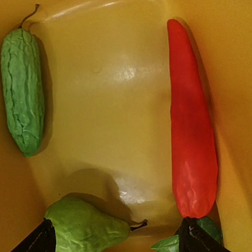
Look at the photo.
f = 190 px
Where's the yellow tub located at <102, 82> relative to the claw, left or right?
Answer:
Left.
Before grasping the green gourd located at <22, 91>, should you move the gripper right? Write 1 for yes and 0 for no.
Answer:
0
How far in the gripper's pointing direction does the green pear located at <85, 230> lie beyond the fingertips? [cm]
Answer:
3.8 centimeters.
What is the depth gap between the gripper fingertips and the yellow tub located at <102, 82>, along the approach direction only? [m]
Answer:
0.113 meters.
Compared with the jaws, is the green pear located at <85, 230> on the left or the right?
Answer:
Left.
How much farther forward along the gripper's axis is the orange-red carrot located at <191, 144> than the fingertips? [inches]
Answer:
2.3 inches.
